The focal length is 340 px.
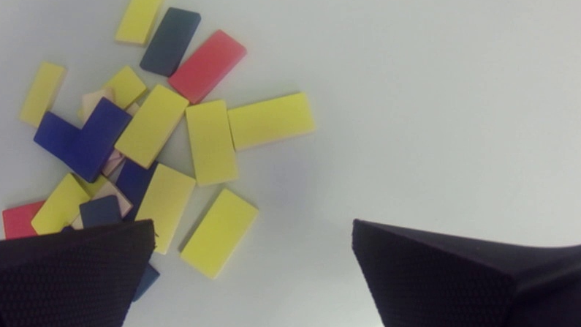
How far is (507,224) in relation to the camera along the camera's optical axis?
17.1 cm

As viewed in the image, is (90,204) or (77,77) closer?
(90,204)

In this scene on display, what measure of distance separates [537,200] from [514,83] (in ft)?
0.259

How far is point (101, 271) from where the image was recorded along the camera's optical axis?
0.073m

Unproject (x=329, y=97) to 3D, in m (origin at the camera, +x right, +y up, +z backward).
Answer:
(0.021, 0.035, -0.176)

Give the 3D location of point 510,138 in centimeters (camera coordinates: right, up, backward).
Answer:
(14.1, 1.3, -17.9)

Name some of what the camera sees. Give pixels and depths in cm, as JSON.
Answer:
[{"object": "yellow brick", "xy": [217, 232], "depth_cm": 15.8}]

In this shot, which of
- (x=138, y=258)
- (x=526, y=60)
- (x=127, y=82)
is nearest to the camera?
(x=138, y=258)

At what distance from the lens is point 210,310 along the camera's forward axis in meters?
0.157

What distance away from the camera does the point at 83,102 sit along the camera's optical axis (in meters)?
0.158

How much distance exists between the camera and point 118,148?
6.03 inches

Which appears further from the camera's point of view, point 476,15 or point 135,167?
point 476,15

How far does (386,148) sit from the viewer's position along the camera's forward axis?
17.4cm

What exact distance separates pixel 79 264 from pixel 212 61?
13.3 cm

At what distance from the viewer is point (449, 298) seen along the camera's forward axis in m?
0.061

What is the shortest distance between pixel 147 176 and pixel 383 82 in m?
0.136

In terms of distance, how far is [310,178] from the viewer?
0.169 meters

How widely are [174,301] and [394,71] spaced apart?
174mm
